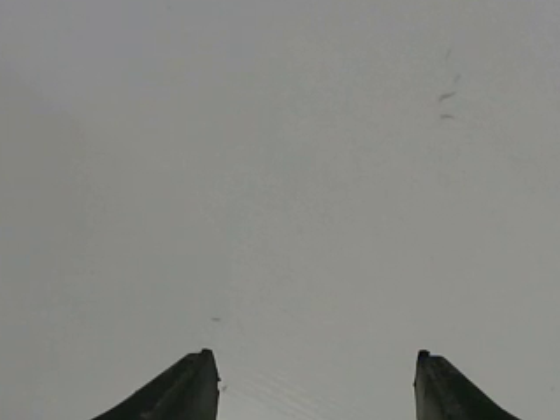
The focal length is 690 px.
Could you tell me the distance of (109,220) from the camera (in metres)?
0.383

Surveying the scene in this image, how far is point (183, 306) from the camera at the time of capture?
38.1cm

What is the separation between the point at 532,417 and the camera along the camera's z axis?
43.4 cm

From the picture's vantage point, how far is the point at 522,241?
0.480m

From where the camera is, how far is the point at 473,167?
1.596 feet

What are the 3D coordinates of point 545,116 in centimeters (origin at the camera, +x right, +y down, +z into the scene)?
(20.7, -7.3, 52.9)

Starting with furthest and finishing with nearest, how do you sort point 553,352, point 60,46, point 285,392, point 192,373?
point 553,352 → point 60,46 → point 285,392 → point 192,373

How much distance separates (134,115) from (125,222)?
65 millimetres

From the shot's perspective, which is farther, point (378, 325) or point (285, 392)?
point (378, 325)

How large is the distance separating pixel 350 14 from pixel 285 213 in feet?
0.529

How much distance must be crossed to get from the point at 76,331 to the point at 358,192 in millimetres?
193

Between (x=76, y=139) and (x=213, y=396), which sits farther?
(x=76, y=139)

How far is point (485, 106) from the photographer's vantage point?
0.510 metres

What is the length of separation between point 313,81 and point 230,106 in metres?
0.062

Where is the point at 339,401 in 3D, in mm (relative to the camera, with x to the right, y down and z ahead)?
(35, 112, 392)

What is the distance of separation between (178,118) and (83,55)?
62 mm

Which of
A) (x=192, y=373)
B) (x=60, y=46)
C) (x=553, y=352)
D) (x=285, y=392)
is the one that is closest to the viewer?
(x=192, y=373)

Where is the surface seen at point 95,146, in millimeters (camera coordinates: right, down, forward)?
(-101, -34, 395)

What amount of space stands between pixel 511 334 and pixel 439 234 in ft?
0.277

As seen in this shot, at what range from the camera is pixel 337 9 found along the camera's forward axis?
1.607ft

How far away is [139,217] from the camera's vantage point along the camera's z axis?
1.279 feet

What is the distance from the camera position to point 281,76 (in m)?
0.454

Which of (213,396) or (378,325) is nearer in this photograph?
(213,396)
